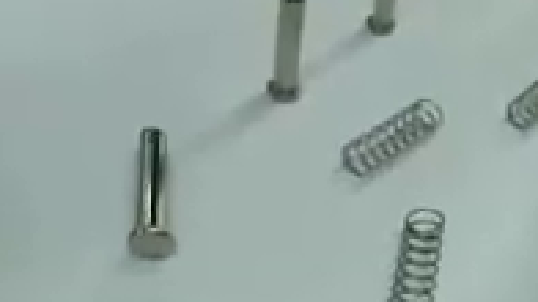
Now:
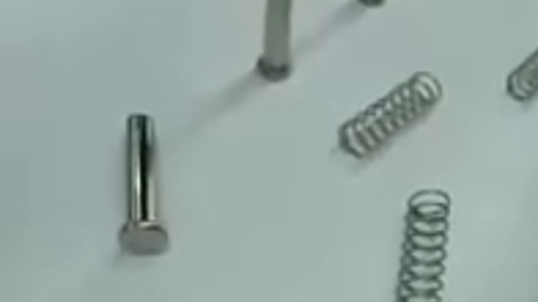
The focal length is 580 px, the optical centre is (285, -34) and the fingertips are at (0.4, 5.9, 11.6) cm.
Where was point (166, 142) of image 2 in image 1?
[178, 157]
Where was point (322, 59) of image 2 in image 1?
[330, 82]
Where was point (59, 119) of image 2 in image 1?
[74, 132]
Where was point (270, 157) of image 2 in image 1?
[277, 176]
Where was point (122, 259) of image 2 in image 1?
[129, 263]
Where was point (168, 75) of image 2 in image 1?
[182, 93]
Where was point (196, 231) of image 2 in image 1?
[203, 241]
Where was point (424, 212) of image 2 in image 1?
[419, 230]
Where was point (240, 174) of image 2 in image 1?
[246, 189]
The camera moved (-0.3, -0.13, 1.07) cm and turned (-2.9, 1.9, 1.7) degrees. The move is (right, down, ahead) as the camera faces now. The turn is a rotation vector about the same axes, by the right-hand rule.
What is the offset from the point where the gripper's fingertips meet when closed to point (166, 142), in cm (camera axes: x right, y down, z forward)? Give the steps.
In image 1: (178, 157)
Lens distortion: too large to triangulate
Depth ≈ 22.2 cm
Right of the camera ≈ -4.8 cm
Down from the camera ≈ 7.1 cm
From the fingertips = (right, down, depth) − fingertips = (-4.8, 7.1, 22.2) − (0.4, 5.9, 11.6) = (-5.2, 1.2, 10.6) cm
Is that point where the fingertips would close? no
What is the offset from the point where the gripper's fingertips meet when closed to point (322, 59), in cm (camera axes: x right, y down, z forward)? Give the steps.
In image 1: (330, 82)
Lens distortion: small
Without the rotation = (330, 82) rotated by (2.9, -1.9, -1.7) degrees = (313, 50)
Disparity in x = 313 − 322 = -9 px, too small to triangulate
Depth ≈ 27.3 cm
Right of the camera = (x − centre x) × depth / focal length = (322 − 285) × 27.3 / 580 = 1.7 cm
Down from the camera = (y − centre y) × depth / focal length = (59 − (-34)) × 27.3 / 580 = 4.4 cm
From the fingertips = (right, down, depth) − fingertips = (1.7, 4.4, 27.3) − (0.4, 5.9, 11.6) = (1.3, -1.5, 15.7) cm
Is that point where the fingertips would close? no
